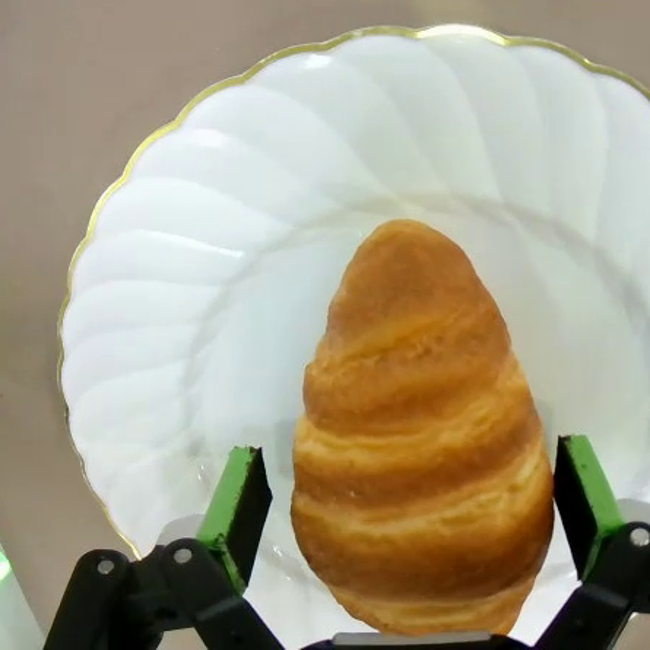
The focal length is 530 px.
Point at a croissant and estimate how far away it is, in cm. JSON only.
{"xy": [419, 431], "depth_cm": 10.6}
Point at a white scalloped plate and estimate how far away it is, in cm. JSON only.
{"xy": [618, 213], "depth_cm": 11.5}
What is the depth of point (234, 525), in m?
0.10
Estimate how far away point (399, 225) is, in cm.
10.9
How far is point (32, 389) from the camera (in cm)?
15.9
